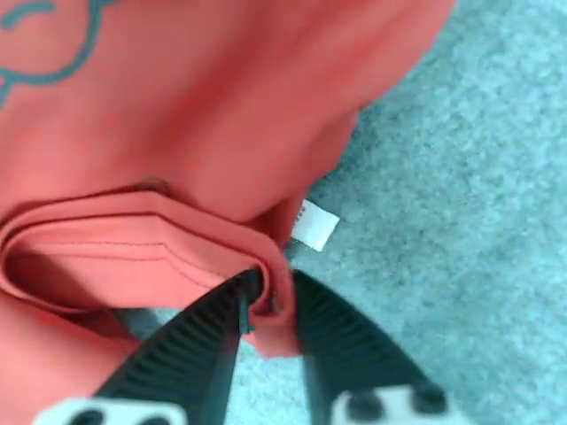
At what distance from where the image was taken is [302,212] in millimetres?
140

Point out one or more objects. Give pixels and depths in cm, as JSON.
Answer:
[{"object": "red shirt", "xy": [178, 133], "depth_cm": 11.7}]

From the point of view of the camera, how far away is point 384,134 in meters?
0.131

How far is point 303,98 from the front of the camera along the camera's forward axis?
11.3cm

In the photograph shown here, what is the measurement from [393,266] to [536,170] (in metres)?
0.057

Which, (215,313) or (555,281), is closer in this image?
(215,313)

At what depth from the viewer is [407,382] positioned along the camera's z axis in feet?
0.267

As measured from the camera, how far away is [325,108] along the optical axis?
0.114 metres

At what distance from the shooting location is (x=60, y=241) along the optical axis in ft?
0.408

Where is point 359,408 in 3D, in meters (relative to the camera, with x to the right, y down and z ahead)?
(0.014, 0.036, 0.074)

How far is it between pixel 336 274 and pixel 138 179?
7.6 centimetres

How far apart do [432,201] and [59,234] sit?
121mm

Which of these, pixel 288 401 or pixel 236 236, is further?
pixel 288 401

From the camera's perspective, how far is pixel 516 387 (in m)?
0.158

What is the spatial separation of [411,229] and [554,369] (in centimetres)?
8.3

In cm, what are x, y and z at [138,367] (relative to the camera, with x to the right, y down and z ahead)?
(-3.1, 3.3, 8.7)

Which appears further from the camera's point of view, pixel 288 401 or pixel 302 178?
pixel 288 401

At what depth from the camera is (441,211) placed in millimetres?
139
